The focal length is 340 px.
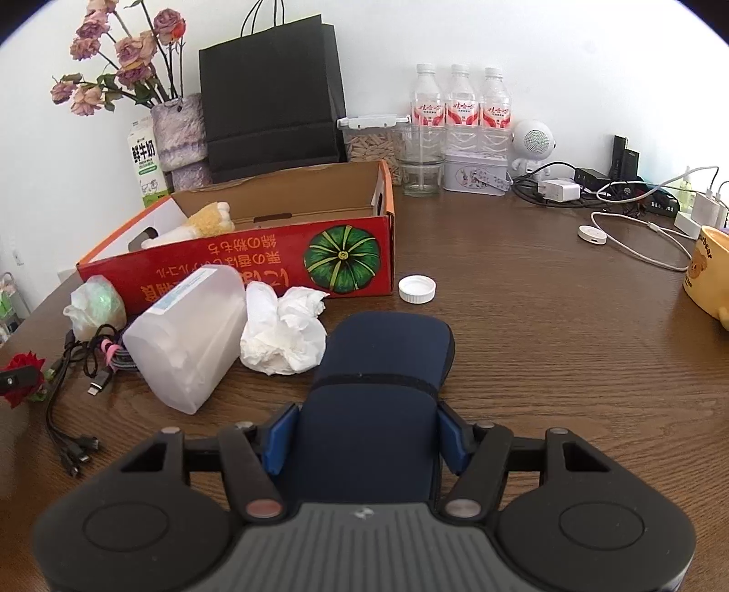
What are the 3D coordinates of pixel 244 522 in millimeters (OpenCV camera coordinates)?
(-22, 35, 51)

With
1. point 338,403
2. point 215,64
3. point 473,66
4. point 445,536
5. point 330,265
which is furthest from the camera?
point 473,66

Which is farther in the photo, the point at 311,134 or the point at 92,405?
the point at 311,134

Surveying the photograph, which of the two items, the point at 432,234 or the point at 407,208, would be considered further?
the point at 407,208

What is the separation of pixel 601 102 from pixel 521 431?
2.311 ft

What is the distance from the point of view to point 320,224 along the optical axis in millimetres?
234

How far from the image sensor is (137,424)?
0.189m

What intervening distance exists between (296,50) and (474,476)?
0.611m

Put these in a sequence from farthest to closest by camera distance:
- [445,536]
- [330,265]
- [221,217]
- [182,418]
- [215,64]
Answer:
[215,64], [221,217], [330,265], [182,418], [445,536]

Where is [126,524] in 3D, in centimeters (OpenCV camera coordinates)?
(-4.3, 3.5, 4.2)

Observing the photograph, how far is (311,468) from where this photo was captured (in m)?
0.110

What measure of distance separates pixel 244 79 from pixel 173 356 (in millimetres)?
545

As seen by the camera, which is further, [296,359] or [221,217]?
[221,217]

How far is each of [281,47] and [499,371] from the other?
0.583m

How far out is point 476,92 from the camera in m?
0.482

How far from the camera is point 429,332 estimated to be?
0.160m

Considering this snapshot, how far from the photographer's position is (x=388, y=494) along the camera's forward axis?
4.02 inches

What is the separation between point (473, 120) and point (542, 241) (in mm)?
307

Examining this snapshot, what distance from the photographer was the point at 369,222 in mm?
234

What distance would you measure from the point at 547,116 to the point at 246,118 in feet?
1.880

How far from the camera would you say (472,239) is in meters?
0.362

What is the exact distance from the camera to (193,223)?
1.103 ft

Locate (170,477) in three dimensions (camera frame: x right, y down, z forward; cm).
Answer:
(-4.4, 3.4, 6.2)
